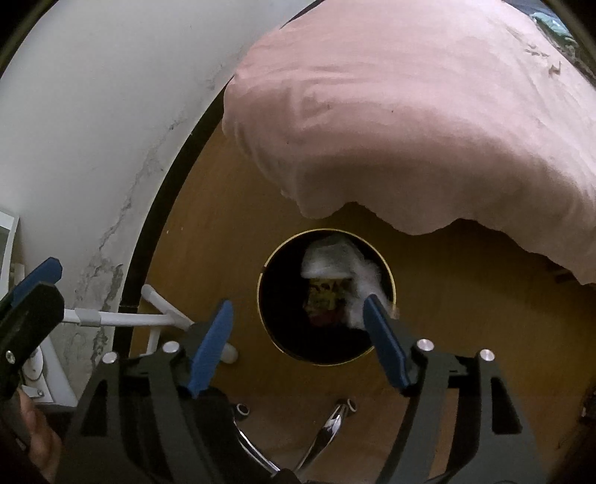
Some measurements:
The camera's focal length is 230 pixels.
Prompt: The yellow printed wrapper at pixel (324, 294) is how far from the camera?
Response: 517 millimetres.

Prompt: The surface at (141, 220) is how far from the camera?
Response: 735 millimetres.

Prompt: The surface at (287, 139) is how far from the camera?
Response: 293 millimetres.

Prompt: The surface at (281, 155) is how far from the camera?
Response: 315 millimetres.

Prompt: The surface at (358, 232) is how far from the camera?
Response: 614 millimetres.

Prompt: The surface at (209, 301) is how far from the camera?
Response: 690 millimetres.

